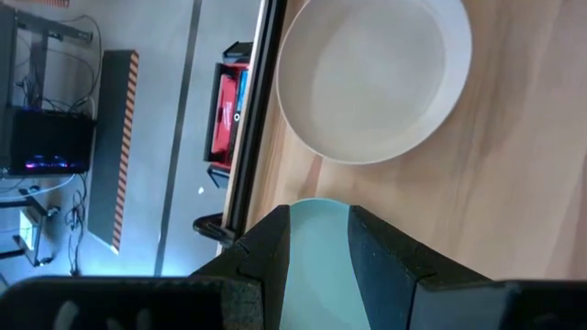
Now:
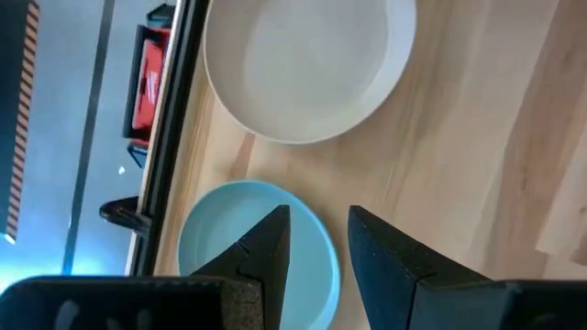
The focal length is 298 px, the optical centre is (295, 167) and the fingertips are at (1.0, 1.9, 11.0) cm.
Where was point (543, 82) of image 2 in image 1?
out of view
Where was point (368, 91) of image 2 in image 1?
[428, 111]
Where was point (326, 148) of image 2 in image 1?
[390, 168]
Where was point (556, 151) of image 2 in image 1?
out of view
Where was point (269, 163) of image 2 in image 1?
[336, 183]
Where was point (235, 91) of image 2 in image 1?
[303, 117]
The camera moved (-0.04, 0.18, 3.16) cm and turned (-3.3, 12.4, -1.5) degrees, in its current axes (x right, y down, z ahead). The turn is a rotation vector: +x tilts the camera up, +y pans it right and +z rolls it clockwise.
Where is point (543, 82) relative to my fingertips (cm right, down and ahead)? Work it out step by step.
In image 1: out of view, so can't triangulate
Estimated depth: about 23.0 cm
Right of the camera: about 19.4 cm
Down from the camera: about -6.6 cm
Offset = (right, down, depth) - fingertips = (19.4, -6.6, 23.0) - (1.0, 1.9, 11.0) = (18.4, -8.5, 12.0) cm
Between the fingers? no
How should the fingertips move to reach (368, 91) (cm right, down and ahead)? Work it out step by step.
In image 1: (428, 111)
Lens distortion: small
Corrected for the turn = (428, 111) rotated by (3.3, -12.4, 1.5) degrees = (359, 100)
Shift in x = 359 - 368 = -9 px, too small to triangulate
Estimated depth: about 27.4 cm
Right of the camera = (x - centre x) * depth / focal length = (368 - 295) * 27.4 / 298 = 6.7 cm
Down from the camera = (y - centre y) * depth / focal length = (91 - 167) * 27.4 / 298 = -7.0 cm
Offset = (right, down, depth) - fingertips = (6.7, -7.0, 27.4) - (1.0, 1.9, 11.0) = (5.7, -8.9, 16.4) cm
Between the fingers? no
